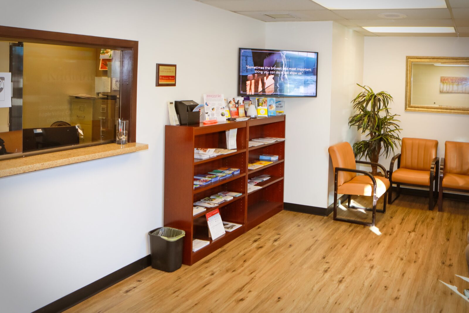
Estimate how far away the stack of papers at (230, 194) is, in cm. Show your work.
Endpoints: (219, 192), (241, 195)
Real size ≈ 25.3 cm
Size in the image = √((241 − 219)² + (195 − 192)²) = 22 px
Focal length ≈ 450 px
Distance = focal length × real size ÷ size in the image = 450 × 25.3 ÷ 22 = 517.5 cm
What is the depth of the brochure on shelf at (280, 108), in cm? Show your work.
Endpoints: (280, 100), (280, 115)
Real size ≈ 19.8 cm
Size in the image = 115 − 100 = 15 px
Distance = focal length × real size ÷ size in the image = 450 × 19.8 ÷ 15 = 594.0 cm
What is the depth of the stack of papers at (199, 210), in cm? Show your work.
Endpoints: (192, 210), (206, 210)
Real size ≈ 13.6 cm
Size in the image = 206 − 192 = 14 px
Distance = focal length × real size ÷ size in the image = 450 × 13.6 ÷ 14 = 437.1 cm
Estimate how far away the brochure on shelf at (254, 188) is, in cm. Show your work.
Endpoints: (247, 187), (262, 187)
Real size ≈ 18.4 cm
Size in the image = 262 − 247 = 15 px
Distance = focal length × real size ÷ size in the image = 450 × 18.4 ÷ 15 = 552.0 cm
